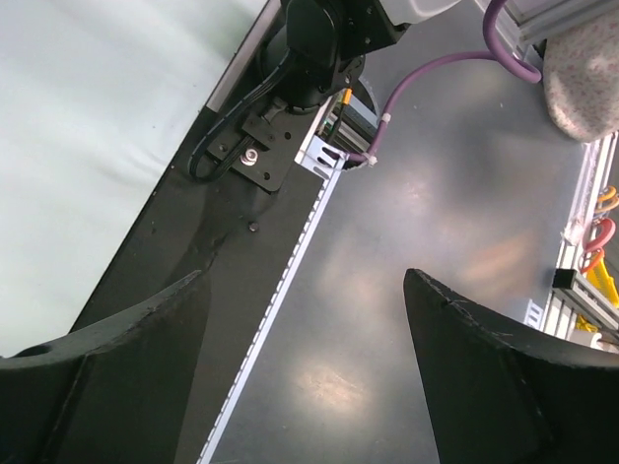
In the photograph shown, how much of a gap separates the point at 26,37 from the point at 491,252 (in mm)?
478

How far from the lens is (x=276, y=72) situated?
25.5cm

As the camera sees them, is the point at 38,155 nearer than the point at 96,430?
No

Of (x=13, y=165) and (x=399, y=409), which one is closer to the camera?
(x=13, y=165)

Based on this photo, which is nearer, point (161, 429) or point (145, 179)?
point (161, 429)

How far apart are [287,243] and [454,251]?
210 mm

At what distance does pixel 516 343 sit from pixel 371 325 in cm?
29.6

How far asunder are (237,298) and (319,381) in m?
0.109

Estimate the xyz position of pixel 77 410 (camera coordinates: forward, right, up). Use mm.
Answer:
(65, -40, -31)

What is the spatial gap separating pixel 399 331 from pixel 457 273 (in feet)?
0.342

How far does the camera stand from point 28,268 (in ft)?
0.771

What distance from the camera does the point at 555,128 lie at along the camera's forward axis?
1.798ft

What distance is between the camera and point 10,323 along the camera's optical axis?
22.9 cm

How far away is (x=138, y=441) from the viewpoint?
8.8 centimetres

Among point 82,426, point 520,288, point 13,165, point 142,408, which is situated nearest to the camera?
point 82,426

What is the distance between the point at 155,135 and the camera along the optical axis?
27.5 centimetres

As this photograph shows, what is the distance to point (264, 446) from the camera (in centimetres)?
30.6

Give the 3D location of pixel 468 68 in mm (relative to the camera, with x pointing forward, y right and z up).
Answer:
(453, 188, 194)

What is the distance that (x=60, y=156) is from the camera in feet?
0.805

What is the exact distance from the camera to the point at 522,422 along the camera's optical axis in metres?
0.068

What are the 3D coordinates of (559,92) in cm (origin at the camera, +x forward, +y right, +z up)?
(51.4, 33.7, 18.9)

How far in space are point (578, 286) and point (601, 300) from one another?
0.175 feet

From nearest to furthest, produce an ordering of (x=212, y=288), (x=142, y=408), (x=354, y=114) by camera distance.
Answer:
(x=142, y=408) → (x=212, y=288) → (x=354, y=114)
